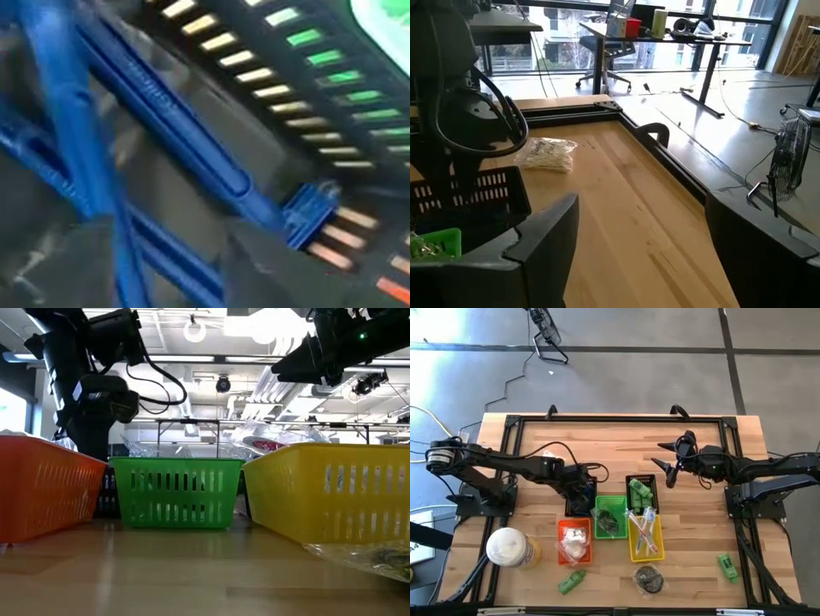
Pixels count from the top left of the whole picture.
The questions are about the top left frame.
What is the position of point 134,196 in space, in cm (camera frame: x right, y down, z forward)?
(-2.0, 1.2, 15.0)

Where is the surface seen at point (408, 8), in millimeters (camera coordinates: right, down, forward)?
(61, -44, 174)

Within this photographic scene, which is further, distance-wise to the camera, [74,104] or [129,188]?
[129,188]

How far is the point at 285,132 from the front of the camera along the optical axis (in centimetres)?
16.3

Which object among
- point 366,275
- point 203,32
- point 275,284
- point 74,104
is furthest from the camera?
point 366,275

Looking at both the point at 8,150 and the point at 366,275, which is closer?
the point at 8,150

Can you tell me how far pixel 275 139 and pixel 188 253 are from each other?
44 mm

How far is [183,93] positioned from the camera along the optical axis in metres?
0.151

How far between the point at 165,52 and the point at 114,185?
45 millimetres

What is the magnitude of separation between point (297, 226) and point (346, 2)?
0.077m

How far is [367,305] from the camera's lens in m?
0.072

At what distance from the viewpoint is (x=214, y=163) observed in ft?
0.440

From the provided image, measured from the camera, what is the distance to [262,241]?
0.308ft

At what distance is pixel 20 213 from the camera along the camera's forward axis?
136mm

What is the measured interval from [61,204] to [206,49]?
0.056 meters

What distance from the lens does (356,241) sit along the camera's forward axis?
16.2cm

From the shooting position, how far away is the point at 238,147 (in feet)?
0.529
